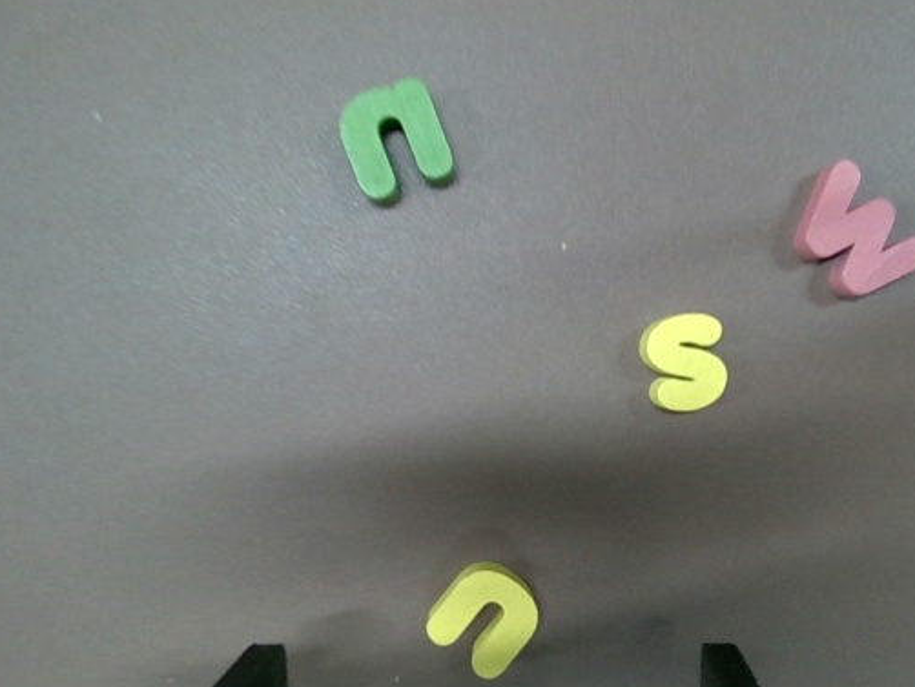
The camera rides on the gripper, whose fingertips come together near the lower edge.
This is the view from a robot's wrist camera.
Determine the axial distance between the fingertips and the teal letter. 13 mm
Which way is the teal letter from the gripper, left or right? Left
